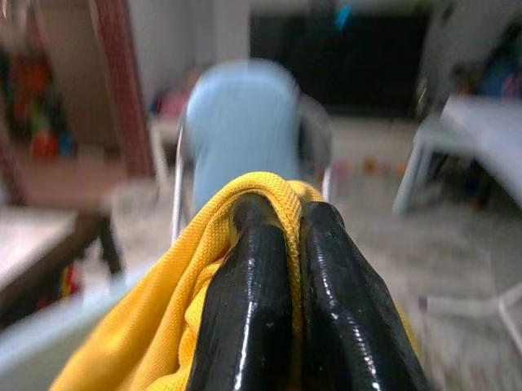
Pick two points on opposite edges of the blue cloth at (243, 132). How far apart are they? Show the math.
Physical span: about 30.2 cm
Endpoints: (188, 138), (298, 128)
Apparent span = sqrt((298 - 188)^2 + (138 - 128)^2) = 110 px
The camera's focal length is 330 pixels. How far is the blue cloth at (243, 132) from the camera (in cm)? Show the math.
Distance = focal length * physical span / apparent span = 330 * 30.2 / 110 = 90.6 cm
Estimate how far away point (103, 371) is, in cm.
11.1
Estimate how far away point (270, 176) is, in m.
0.092
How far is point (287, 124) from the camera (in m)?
0.863
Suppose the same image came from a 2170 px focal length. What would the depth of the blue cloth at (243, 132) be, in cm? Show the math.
Distance = focal length * physical span / apparent span = 2170 * 30.2 / 110 = 595.8 cm
